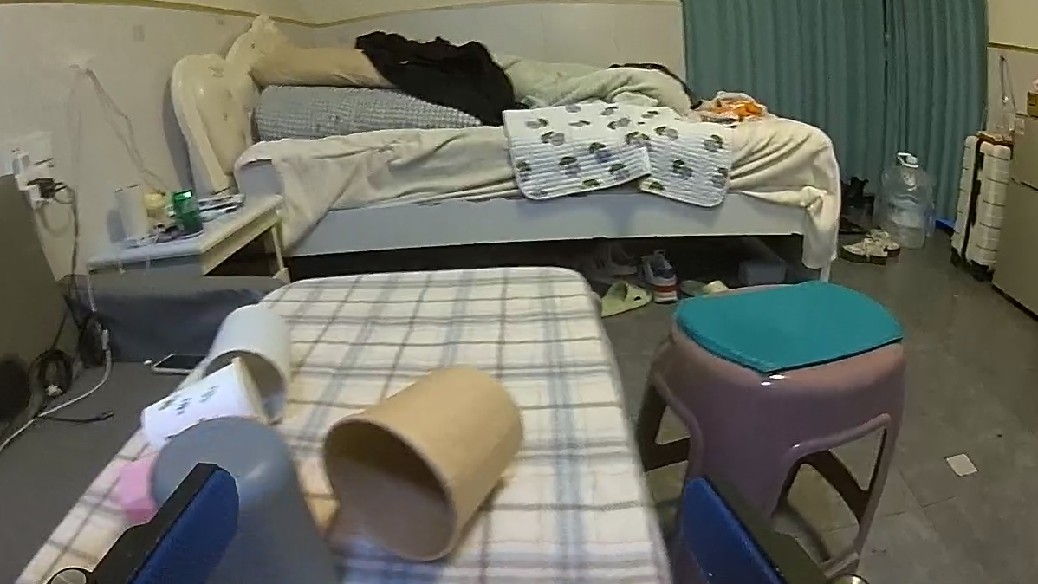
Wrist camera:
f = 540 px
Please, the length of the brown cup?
approx. 11.2 centimeters
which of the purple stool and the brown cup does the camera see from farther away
the purple stool
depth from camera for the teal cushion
approx. 53.3 centimeters
